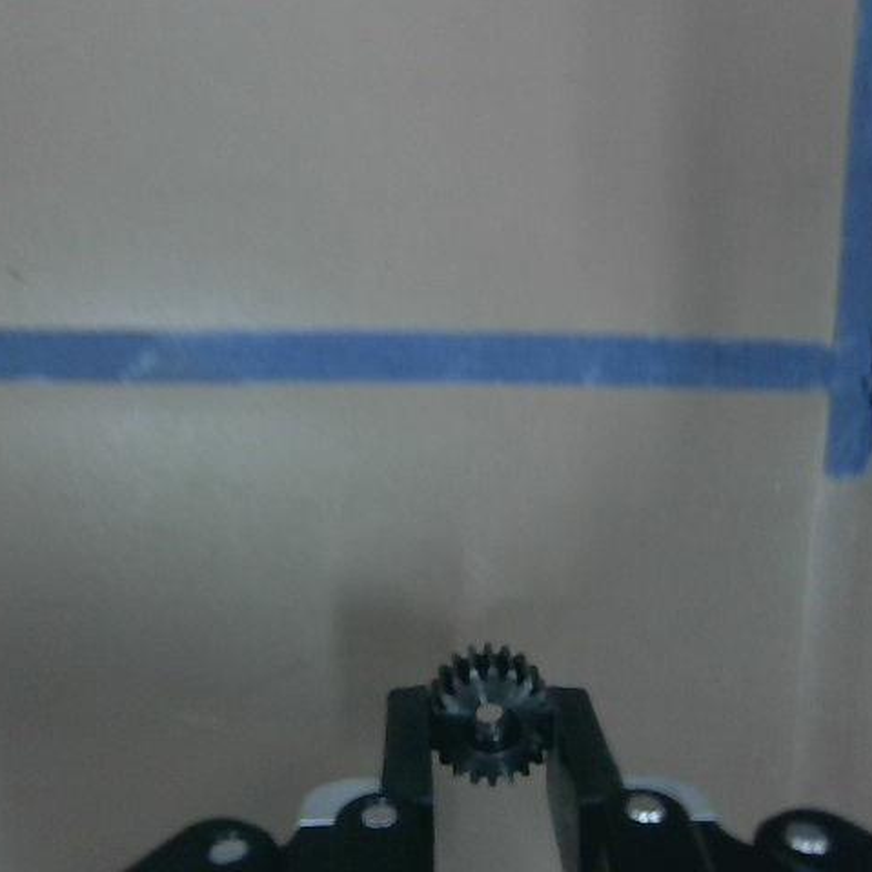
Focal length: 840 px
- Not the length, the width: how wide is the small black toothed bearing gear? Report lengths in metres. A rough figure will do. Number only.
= 0.02
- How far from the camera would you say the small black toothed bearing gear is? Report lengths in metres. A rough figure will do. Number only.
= 0.15
